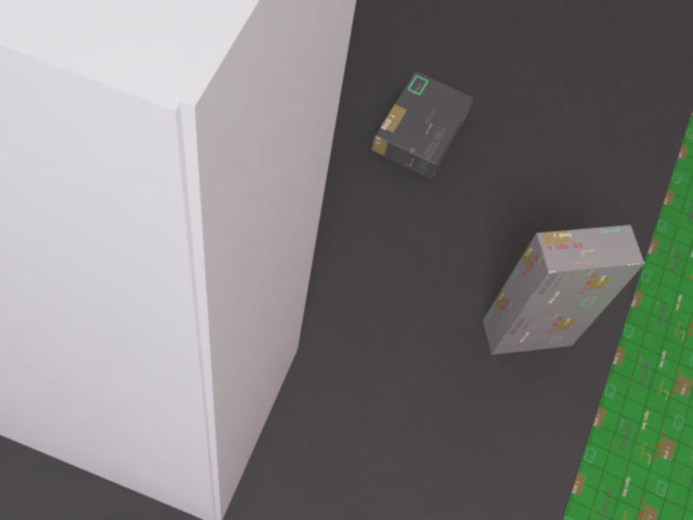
(1) From the camera's point of view, which is nearer: point (635, 209) or the box near (561, 288)? Return JSON.
Solution: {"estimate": "box near (561, 288)"}
(2) From the camera's point of view, which is nearer: point (559, 299) or point (603, 325)? Return JSON.
Solution: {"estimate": "point (559, 299)"}
(3) From the camera's point of view, which is nearer: point (352, 136) or point (236, 373)? Return JSON.
Solution: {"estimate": "point (236, 373)"}
(4) From the camera's point of view, which is nearer: point (524, 348) or point (533, 94)? Return JSON.
Solution: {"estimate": "point (524, 348)"}
(5) Roughly how far is the box near (561, 288) from point (603, 325) in the actual scene? Measure in centimetres. Return JSON.
Solution: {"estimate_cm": 18.1}
(6) Distance, point (635, 209) to point (352, 136)? Measure in centimetres. Return JSON.
Solution: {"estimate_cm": 33.1}
(7) I need the actual distance from point (559, 299) to point (236, 373), not the on-screen one. Measure in centimetres. Return JSON.
Solution: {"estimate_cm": 35.4}
